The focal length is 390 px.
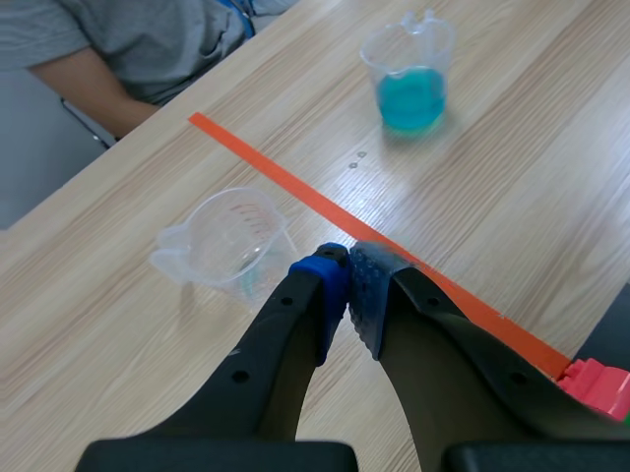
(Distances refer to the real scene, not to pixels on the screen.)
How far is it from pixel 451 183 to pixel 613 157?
154 millimetres

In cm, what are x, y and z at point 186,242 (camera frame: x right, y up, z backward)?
(-11.7, 0.1, -34.3)

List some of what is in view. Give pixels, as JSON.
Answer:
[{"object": "empty beaker", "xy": [229, 240]}, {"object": "blue beaker", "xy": [409, 71]}]

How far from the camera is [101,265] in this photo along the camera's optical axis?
453mm

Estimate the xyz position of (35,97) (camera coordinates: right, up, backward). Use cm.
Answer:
(-59.9, 31.1, -81.1)

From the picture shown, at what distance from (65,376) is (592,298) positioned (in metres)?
0.496

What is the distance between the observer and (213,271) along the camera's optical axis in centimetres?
36.8

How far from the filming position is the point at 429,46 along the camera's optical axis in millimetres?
425

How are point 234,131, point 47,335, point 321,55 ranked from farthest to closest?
1. point 321,55
2. point 234,131
3. point 47,335

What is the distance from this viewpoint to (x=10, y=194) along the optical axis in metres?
0.808

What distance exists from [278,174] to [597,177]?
329 mm

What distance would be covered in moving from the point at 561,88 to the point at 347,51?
0.280 m

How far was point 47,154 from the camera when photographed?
0.875 m

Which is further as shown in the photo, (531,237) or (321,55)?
(321,55)

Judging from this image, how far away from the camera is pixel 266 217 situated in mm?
353

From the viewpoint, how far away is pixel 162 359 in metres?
0.375

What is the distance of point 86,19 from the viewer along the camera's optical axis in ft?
2.152

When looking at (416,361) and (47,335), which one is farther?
(47,335)
